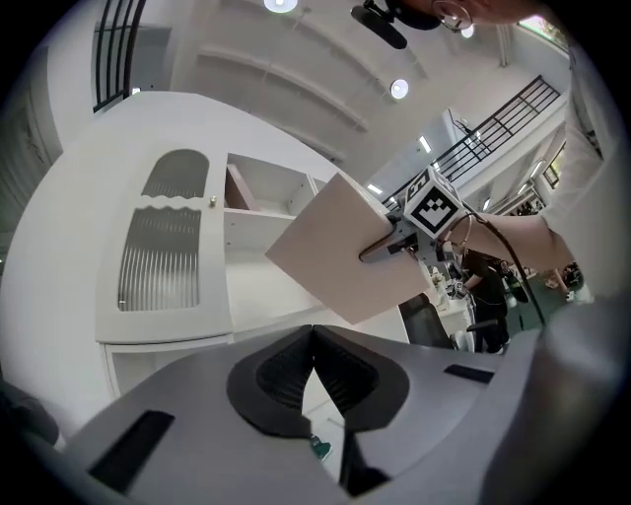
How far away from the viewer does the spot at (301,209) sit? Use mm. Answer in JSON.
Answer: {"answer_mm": 736}
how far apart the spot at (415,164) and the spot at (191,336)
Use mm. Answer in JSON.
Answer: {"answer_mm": 6727}
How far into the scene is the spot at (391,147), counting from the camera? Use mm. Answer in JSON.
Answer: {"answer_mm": 3736}
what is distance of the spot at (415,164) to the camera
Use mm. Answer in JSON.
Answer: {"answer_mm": 4437}
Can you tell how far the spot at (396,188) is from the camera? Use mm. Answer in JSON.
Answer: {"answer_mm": 5199}
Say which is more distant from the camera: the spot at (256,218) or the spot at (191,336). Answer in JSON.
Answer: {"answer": "spot at (256,218)"}
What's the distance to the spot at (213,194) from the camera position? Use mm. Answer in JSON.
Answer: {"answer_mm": 351}
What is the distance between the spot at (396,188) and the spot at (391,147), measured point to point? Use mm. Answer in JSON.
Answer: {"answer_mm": 1844}
